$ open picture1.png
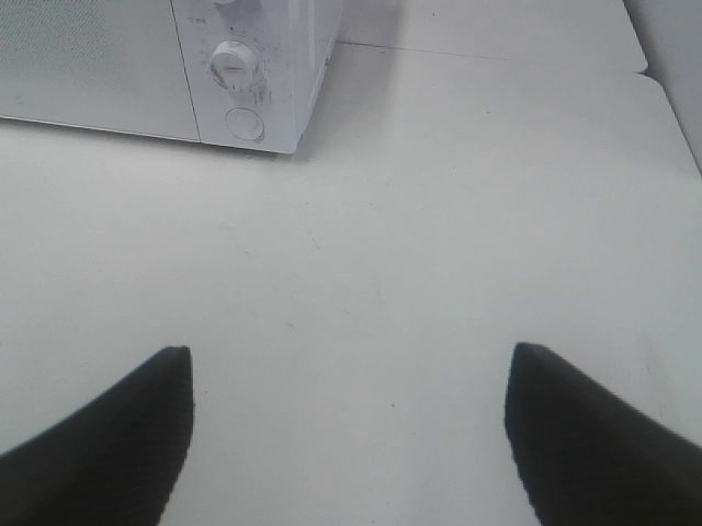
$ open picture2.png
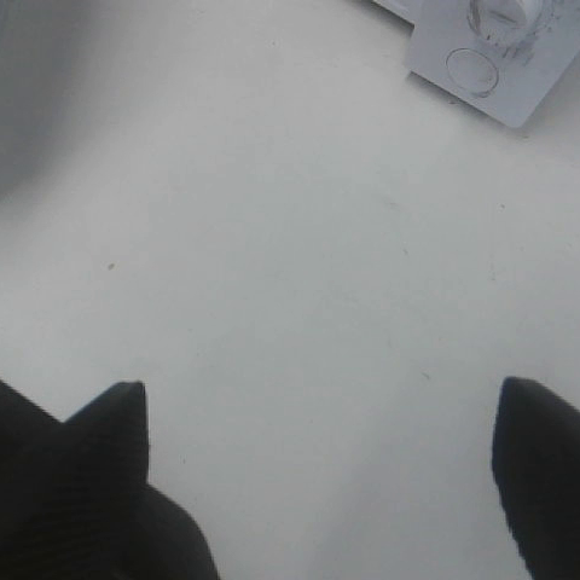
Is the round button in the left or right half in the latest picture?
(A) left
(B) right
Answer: B
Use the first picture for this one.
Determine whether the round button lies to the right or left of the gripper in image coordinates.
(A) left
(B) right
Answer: A
